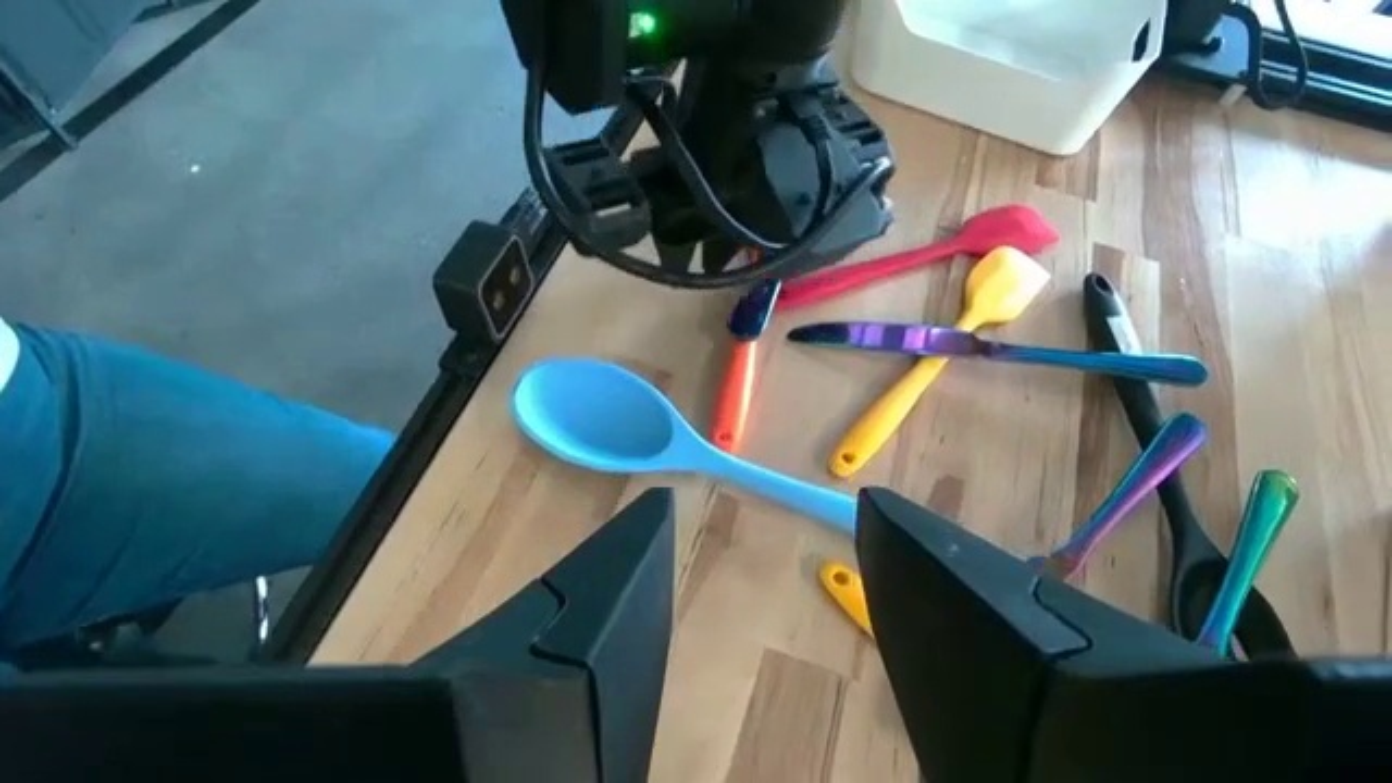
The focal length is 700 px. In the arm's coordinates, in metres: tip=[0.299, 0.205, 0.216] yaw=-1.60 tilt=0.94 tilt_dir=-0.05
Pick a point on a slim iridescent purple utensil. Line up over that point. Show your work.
Slim iridescent purple utensil: pixel (1177, 442)
Going straight down, the gripper lands at: (717, 726)
Gap right in the picture ≈ 0.239 m
Gap up in the picture ≈ 0.132 m
Picture right, in the arm's axes = (cos(yaw), sin(yaw)) = (cos(-1.60), sin(-1.60)) = (-0.029, -1.000)
Picture up, in the arm's axes = (-sin(yaw), cos(yaw)) = (1.000, -0.029)
Move = gap right × picture right + gap up × picture up = 0.239 × (-0.029, -1.000) + 0.132 × (1.000, -0.029) = (0.125, -0.243) m
Target = tip + move = (0.299, 0.205) + (0.125, -0.243) = (0.424, -0.038) m
Length of the move = √(0.125² + (-0.243)²) = 0.273 m
Already lined up (within 0.02 m)? 0.273 ≥ 0.02, so no
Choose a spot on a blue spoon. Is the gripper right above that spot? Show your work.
Blue spoon: pixel (592, 412)
Going straight down, the gripper lands at: (717, 726)
Gap right in the picture ≈ -0.064 m
Gap up in the picture ≈ 0.142 m
Picture right, in the arm's axes = (cos(yaw), sin(yaw)) = (cos(-1.60), sin(-1.60)) = (-0.029, -1.000)
Picture up, in the arm's axes = (-sin(yaw), cos(yaw)) = (1.000, -0.029)
Move = gap right × picture right + gap up × picture up = -0.064 × (-0.029, -1.000) + 0.142 × (1.000, -0.029) = (0.144, 0.060) m
Target = tip + move = (0.299, 0.205) + (0.144, 0.060) = (0.443, 0.265) m
Length of the move = √(0.144² + 0.060²) = 0.156 m
Lined up (within 0.02 m)? 0.156 ≥ 0.02, so no
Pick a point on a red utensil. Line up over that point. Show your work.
Red utensil: pixel (1012, 227)
Going straight down, the gripper lands at: (717, 726)
Gap right in the picture ≈ 0.192 m
Gap up in the picture ≈ 0.295 m
Picture right, in the arm's axes = (cos(yaw), sin(yaw)) = (cos(-1.60), sin(-1.60)) = (-0.029, -1.000)
Picture up, in the arm's axes = (-sin(yaw), cos(yaw)) = (1.000, -0.029)
Move = gap right × picture right + gap up × picture up = 0.192 × (-0.029, -1.000) + 0.295 × (1.000, -0.029) = (0.289, -0.201) m
Target = tip + move = (0.299, 0.205) + (0.289, -0.201) = (0.588, 0.004) m
Length of the move = √(0.289² + (-0.201)²) = 0.352 m
Already lined up (within 0.02 m)? 0.352 ≥ 0.02, so no
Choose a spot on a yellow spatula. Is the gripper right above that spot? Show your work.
Yellow spatula: pixel (1008, 279)
Going straight down, the gripper lands at: (717, 726)
Gap right in the picture ≈ 0.180 m
Gap up in the picture ≈ 0.250 m
Picture right, in the arm's axes = (cos(yaw), sin(yaw)) = (cos(-1.60), sin(-1.60)) = (-0.029, -1.000)
Picture up, in the arm's axes = (-sin(yaw), cos(yaw)) = (1.000, -0.029)
Move = gap right × picture right + gap up × picture up = 0.180 × (-0.029, -1.000) + 0.250 × (1.000, -0.029) = (0.245, -0.187) m
Target = tip + move = (0.299, 0.205) + (0.245, -0.187) = (0.544, 0.018) m
Length of the move = √(0.245² + (-0.187)²) = 0.308 m
Lined up (within 0.02 m)? 0.308 ≥ 0.02, so no
